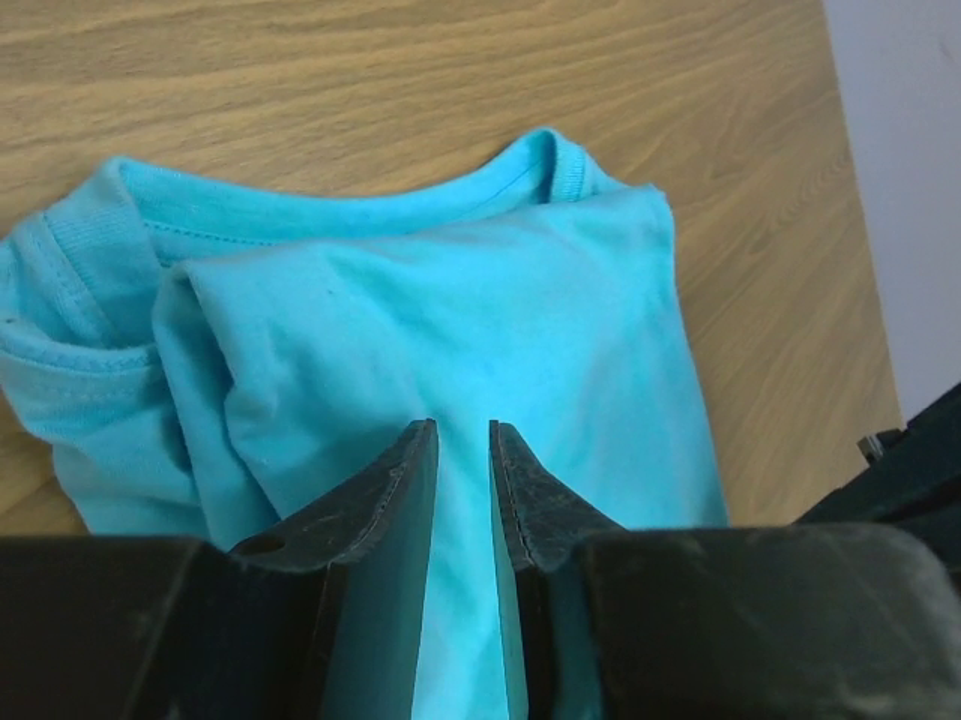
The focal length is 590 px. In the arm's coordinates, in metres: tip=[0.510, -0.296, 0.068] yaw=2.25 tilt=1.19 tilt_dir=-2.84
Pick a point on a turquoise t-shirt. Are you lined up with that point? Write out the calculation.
Turquoise t-shirt: pixel (218, 345)
Going straight down, the gripper lands at: (371, 437)
Offset right in the image: about -0.054 m
Offset up in the image: about 0.019 m
Image right, in the arm's axes = (cos(yaw), sin(yaw)) = (cos(2.25), sin(2.25)) = (-0.628, 0.778)
Image up, in the arm's axes = (-sin(yaw), cos(yaw)) = (-0.778, -0.628)
Move = offset right * image right + offset up * image up = -0.054 * (-0.628, 0.778) + 0.019 * (-0.778, -0.628) = (0.019, -0.054) m
Goal = tip + move = (0.510, -0.296) + (0.019, -0.054) = (0.529, -0.350) m
Length of the move = sqrt(0.019^2 + (-0.054)^2) = 0.057 m
Lined up (within 0.02 m)? 0.057 >= 0.02, so no
